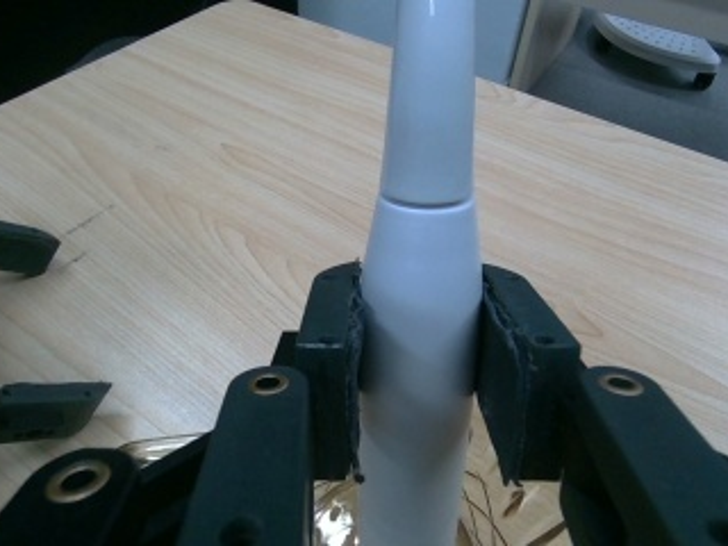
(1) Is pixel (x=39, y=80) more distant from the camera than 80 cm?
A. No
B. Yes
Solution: B
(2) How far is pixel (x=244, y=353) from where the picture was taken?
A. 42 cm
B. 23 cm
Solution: B
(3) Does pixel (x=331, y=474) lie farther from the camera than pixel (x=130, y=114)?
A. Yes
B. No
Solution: B
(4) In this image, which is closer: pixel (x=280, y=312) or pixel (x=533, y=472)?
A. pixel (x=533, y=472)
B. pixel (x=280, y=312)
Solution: A
